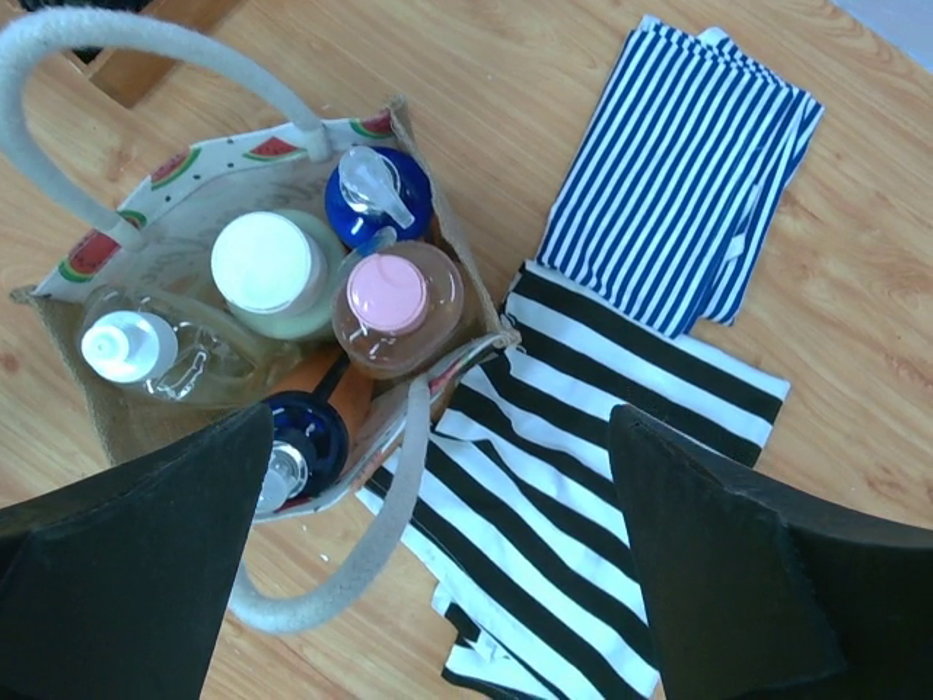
**Question:** How much is the width of the pink cap?
**Answer:** Maybe 0.030 meters.

**Question:** How much is the width of the blue-and-white striped cloth at column 688, row 159?
**Answer:** Maybe 0.146 meters.

**Question:** Give me the range from the camera to the black-and-white striped cloth at column 516, row 528.
**Answer:** The depth is 0.409 meters.

**Question:** Out of the pink cap and the blue-and-white striped cloth at column 688, row 159, which is closer in?
**Answer:** Looks like the pink cap.

**Question:** What would a ruler say the blue-and-white striped cloth at column 688, row 159 is, lengthwise?
**Answer:** Looks like 0.219 meters.

